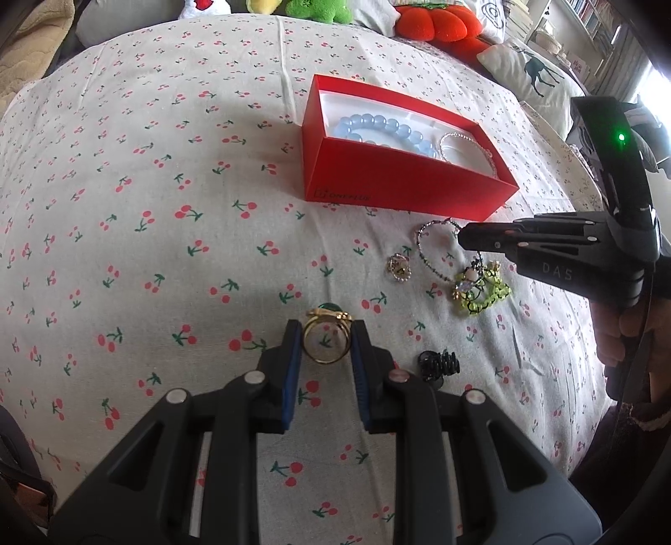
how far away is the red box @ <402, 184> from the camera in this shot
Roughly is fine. 0.17 m
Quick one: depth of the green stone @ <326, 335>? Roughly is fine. 0.12 m
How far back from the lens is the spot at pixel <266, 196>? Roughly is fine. 0.16 m
